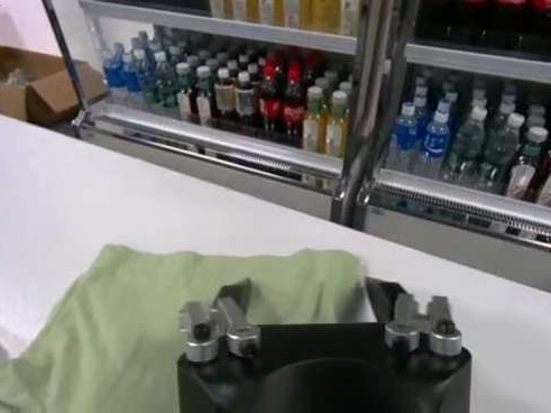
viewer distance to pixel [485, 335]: 20.3 centimetres
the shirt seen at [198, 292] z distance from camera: 23.2 centimetres
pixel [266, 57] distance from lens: 107.6 centimetres
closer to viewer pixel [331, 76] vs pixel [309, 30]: pixel [309, 30]
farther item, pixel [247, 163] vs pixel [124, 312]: pixel [247, 163]
